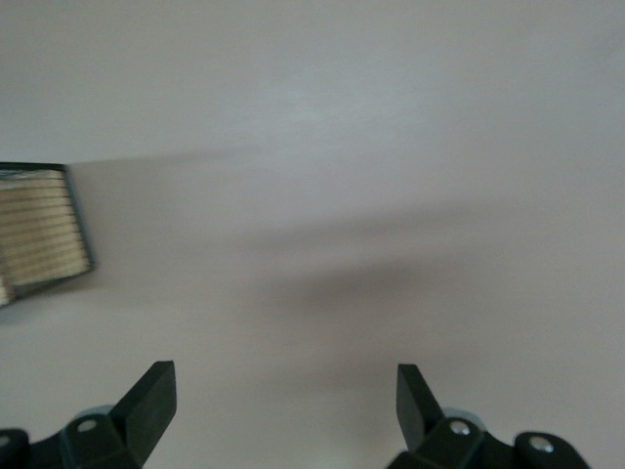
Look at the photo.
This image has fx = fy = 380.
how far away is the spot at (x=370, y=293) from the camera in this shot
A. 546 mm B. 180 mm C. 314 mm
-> A
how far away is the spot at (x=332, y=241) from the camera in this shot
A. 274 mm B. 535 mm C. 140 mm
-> B
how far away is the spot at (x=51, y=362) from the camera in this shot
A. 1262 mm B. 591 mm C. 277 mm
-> B
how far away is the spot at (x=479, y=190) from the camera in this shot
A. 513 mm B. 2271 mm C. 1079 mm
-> A
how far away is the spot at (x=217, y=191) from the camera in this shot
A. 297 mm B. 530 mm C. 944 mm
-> B
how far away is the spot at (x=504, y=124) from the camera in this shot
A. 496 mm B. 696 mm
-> A
